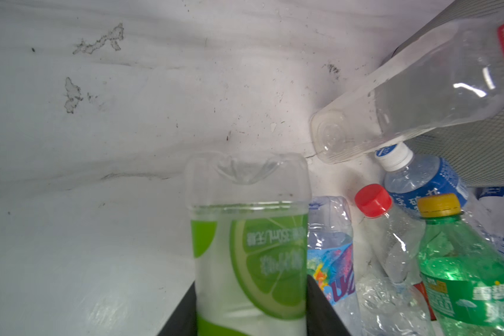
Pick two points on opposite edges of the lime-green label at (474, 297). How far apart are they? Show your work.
Actual size ≈ 3.2 cm
Opposite edges: (474, 324), (475, 281)
Size in the image = √((475 - 474)² + (324 - 281)²) = 43 px
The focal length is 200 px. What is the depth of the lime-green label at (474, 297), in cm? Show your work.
Depth = focal length × actual size / size in the image = 200 × 3.2 / 43 = 14.9 cm
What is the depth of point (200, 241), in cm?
7.0
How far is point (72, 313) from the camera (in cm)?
14.1
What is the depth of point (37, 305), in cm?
13.6
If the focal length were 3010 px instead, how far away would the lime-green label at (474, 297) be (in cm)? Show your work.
Depth = focal length × actual size / size in the image = 3010 × 3.2 / 43 = 224.0 cm
